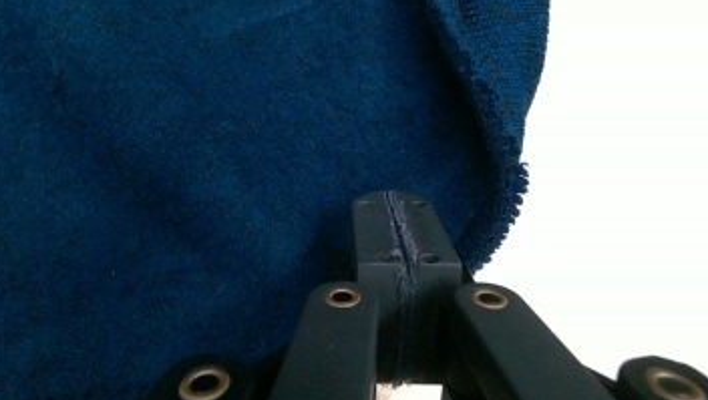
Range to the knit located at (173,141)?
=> The knit located at (173,141) sits about 9.9 cm away.
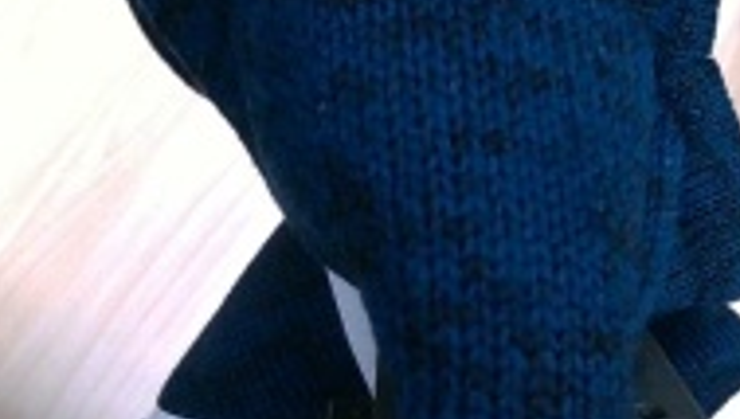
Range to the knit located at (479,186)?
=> The knit located at (479,186) sits about 7.9 cm away.
